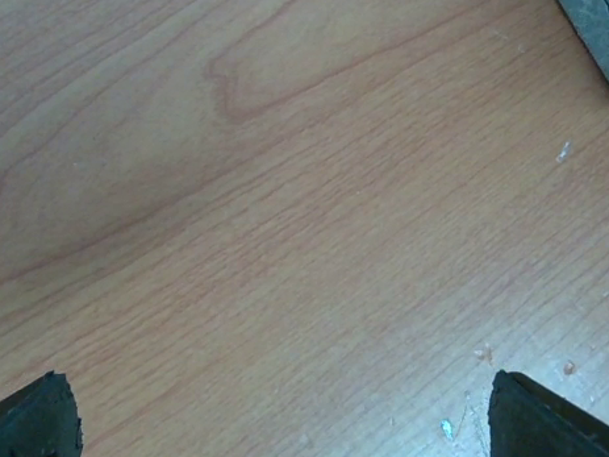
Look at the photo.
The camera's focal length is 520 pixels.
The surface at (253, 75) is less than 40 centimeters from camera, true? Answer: yes
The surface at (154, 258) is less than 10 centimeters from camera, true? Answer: no
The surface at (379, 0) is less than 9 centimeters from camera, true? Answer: no
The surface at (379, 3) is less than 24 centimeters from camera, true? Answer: yes
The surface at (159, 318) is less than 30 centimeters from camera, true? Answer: yes
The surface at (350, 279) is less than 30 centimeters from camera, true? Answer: yes
